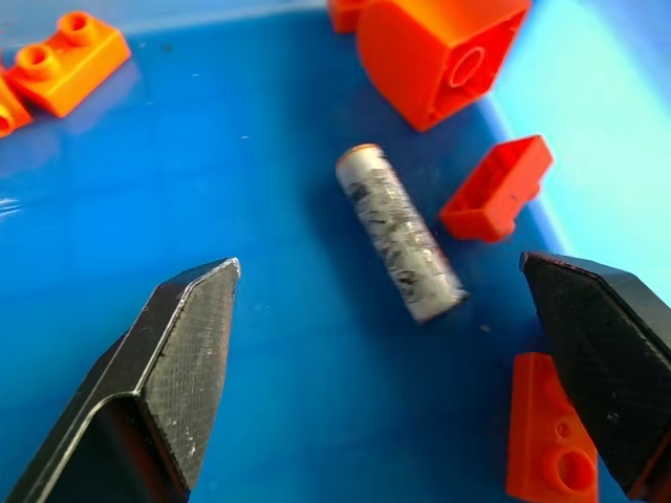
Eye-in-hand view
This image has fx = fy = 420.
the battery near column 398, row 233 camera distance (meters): 0.11
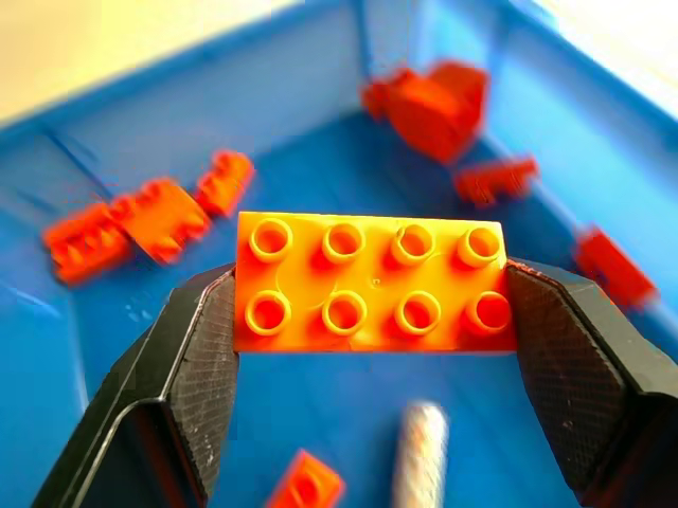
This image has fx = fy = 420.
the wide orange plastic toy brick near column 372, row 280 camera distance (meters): 0.09
